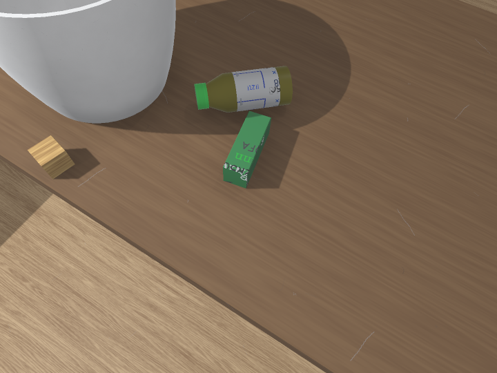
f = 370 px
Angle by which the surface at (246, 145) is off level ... 0 deg
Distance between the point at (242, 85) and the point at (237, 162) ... 3.8 in
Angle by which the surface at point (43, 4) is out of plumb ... 12 deg
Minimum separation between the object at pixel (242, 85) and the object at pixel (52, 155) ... 6.0 in
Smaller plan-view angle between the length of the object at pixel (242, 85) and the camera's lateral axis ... 12 deg
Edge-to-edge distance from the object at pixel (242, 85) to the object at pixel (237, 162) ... 0.5 in
